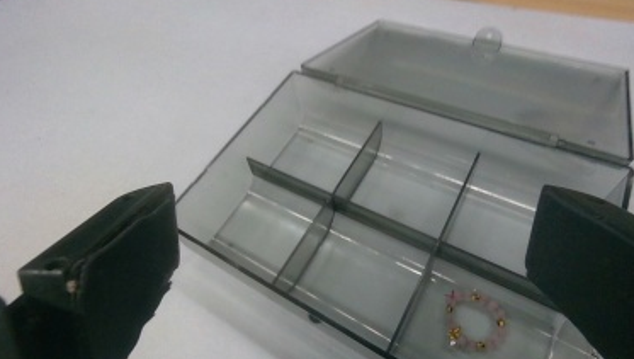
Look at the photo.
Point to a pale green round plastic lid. Not in frame.
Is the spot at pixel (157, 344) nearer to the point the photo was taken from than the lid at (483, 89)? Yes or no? Yes.
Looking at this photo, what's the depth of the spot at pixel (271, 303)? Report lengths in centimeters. 19.5 cm.
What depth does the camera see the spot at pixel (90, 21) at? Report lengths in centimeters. 40.5 cm.
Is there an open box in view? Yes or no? Yes.
